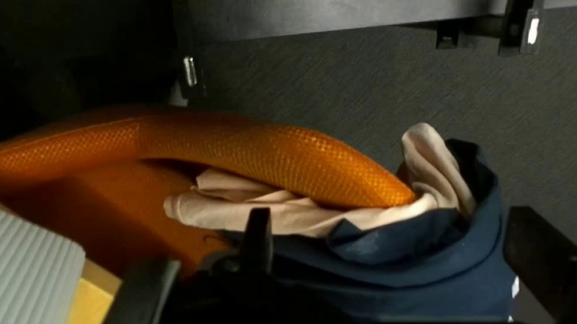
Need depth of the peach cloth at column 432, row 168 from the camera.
41.2 cm.
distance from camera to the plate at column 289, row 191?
Not in this picture.
